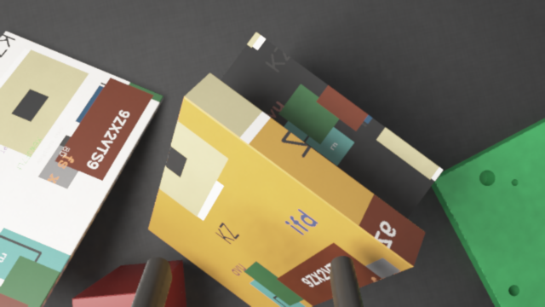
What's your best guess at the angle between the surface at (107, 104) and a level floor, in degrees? 22°
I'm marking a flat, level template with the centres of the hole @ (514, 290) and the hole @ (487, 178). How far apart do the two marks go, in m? 0.09 m
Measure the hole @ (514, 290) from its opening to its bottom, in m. 0.01 m
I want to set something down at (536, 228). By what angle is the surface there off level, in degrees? 0°
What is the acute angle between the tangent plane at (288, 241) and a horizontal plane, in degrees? 55°
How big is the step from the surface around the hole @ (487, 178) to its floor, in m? 0.01 m
